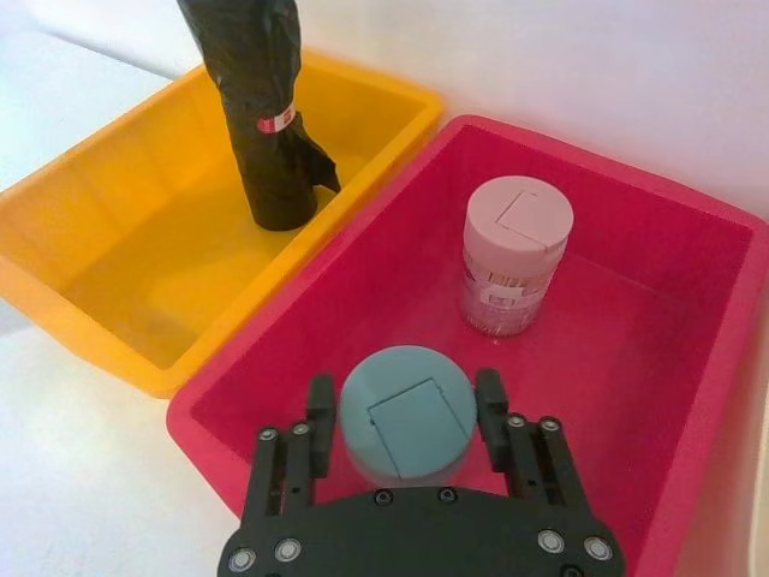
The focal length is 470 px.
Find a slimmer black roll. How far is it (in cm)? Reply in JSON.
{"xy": [264, 108], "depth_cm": 25.3}
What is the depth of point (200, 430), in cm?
18.3
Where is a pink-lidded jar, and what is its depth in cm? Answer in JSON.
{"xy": [513, 253], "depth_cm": 21.4}
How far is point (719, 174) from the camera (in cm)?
26.5
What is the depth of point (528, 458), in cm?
14.0
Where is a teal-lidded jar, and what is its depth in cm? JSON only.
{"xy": [403, 420], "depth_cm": 16.1}
